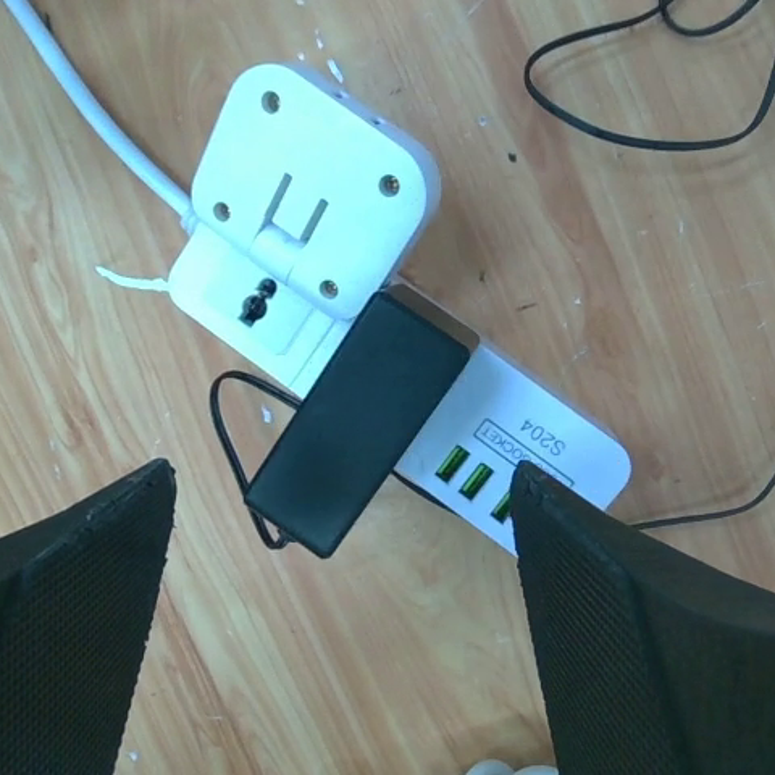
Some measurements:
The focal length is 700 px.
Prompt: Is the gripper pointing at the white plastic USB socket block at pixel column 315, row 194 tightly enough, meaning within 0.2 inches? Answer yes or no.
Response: no

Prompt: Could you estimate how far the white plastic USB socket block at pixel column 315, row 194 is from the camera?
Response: 7.6 inches

